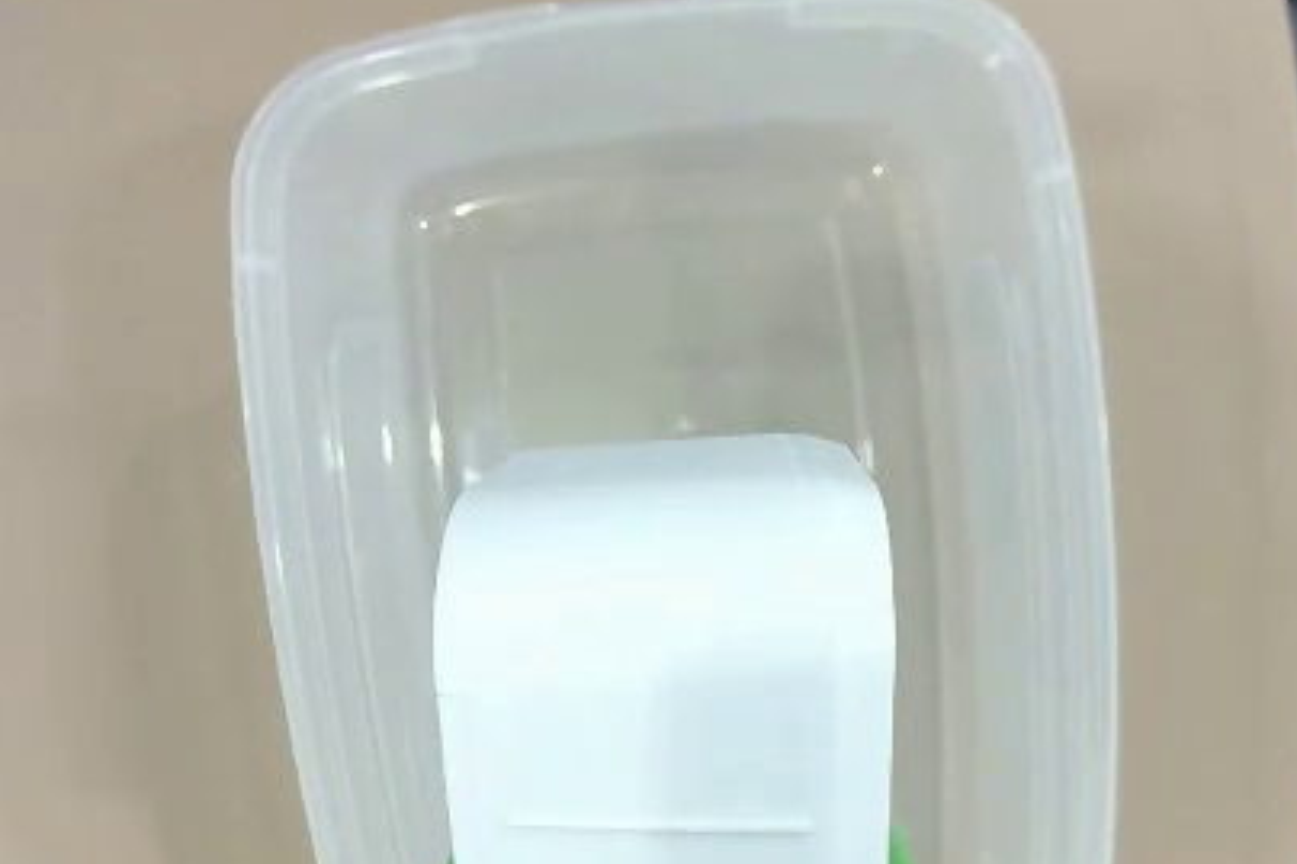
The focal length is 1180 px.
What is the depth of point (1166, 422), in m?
0.37
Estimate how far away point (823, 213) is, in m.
0.36
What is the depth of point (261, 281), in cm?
27.6
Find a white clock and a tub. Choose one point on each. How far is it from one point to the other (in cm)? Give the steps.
White clock: at (669, 772), depth ≈ 10.7 cm
Tub: at (332, 351), depth ≈ 31.6 cm
Gap across the image ≈ 12.2 cm
Depth gap = 31.6 - 10.7 = 20.9 cm
Total distance = sqrt(gap across the image^2 + depth gap^2) = sqrt(12.2^2 + 20.9^2) = 24.2 cm
